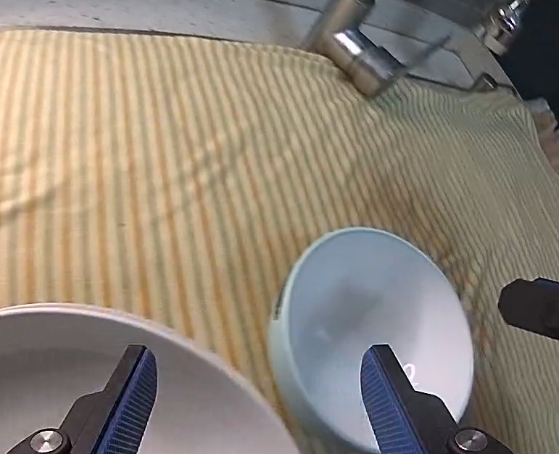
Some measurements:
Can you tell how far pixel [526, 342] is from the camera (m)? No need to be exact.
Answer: 0.33 meters.
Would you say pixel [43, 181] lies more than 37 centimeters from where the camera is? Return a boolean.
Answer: False
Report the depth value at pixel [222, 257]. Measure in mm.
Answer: 237 millimeters.
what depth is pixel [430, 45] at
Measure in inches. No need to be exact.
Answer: 23 inches.
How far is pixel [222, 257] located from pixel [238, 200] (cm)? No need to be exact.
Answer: 4 centimeters.
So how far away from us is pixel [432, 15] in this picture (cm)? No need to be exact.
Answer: 56 centimeters.
